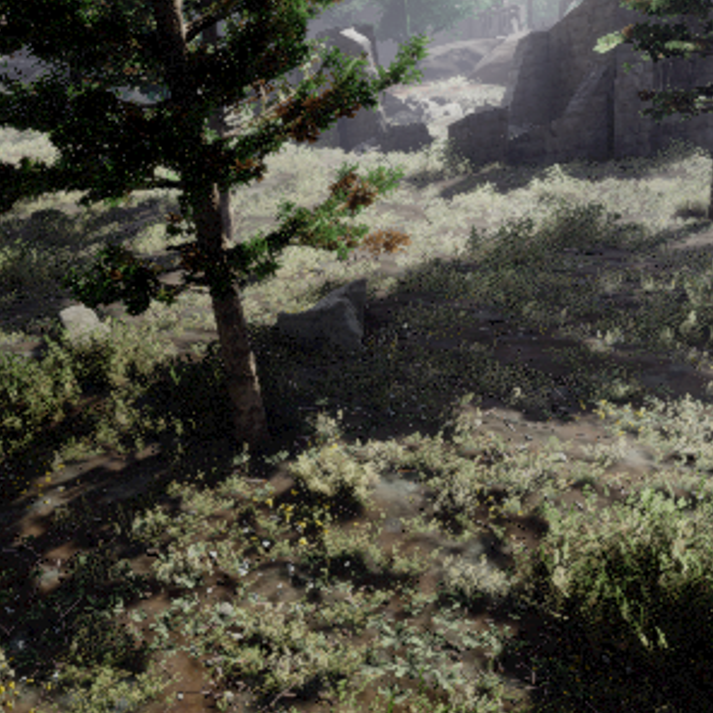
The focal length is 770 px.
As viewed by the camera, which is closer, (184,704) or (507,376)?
(184,704)

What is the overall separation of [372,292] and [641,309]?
13.2 ft

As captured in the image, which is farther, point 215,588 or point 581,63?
point 581,63

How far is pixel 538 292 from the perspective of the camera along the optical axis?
13601 mm

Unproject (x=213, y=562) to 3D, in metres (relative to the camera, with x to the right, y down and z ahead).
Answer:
(-1.23, 1.75, 6.30)

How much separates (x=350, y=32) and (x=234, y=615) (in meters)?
30.4

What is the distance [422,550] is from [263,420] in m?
2.35

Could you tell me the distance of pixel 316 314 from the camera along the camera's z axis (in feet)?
37.9

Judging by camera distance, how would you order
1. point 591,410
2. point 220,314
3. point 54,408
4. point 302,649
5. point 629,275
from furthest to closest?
point 629,275, point 591,410, point 54,408, point 220,314, point 302,649

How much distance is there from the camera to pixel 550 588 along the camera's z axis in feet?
19.3

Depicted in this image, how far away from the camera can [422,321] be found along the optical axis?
1226 centimetres

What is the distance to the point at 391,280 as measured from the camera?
557 inches

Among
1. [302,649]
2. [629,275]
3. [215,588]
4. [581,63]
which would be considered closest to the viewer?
[302,649]

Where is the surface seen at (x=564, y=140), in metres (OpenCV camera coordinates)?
(5.95, -6.34, 26.13)

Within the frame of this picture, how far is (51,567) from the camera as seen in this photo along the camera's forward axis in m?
6.14

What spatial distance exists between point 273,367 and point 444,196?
13.7 metres

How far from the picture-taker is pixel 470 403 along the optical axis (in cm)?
930

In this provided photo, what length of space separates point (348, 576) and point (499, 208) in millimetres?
15461

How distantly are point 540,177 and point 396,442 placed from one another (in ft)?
53.4

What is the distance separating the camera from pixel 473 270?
589 inches

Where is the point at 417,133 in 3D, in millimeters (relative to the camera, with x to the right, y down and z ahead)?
(1828, -7682, 29334)

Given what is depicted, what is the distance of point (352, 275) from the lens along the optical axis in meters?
15.0

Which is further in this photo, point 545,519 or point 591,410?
point 591,410
